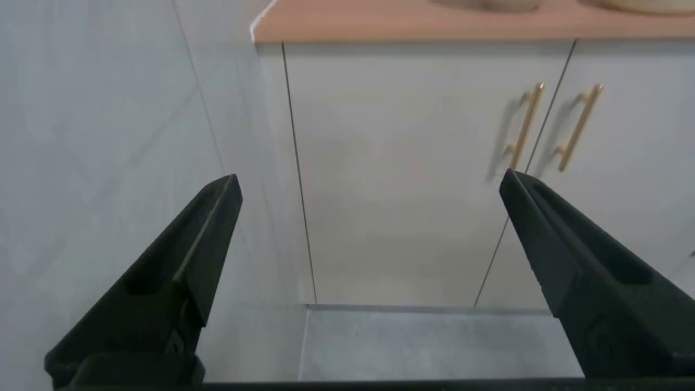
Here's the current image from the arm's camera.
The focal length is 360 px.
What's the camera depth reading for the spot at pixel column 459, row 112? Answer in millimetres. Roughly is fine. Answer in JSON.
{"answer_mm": 525}

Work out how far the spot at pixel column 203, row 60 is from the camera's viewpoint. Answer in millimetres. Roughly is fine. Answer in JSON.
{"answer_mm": 300}

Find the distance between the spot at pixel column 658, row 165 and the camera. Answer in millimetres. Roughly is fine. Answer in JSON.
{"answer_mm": 581}

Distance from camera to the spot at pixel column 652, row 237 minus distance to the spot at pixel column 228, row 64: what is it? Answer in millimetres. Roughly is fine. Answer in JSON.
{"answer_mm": 337}

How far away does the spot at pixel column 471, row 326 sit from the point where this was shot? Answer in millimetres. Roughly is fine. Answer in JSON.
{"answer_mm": 962}

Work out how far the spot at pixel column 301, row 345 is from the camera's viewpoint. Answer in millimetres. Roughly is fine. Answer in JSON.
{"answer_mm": 903}

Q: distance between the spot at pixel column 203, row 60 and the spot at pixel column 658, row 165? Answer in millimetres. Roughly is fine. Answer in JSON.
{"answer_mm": 709}

